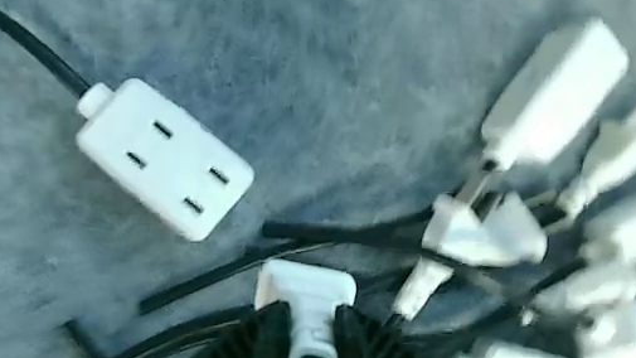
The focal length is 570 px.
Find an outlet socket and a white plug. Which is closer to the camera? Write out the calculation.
Outlet socket: pixel (166, 158), depth ≈ 17.4 cm
White plug: pixel (305, 295), depth ≈ 13.7 cm
Depths: 13.7 < 17.4
Closer to the camera: white plug
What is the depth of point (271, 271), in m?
0.142
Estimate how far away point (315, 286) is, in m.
0.139
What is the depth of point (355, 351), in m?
0.118
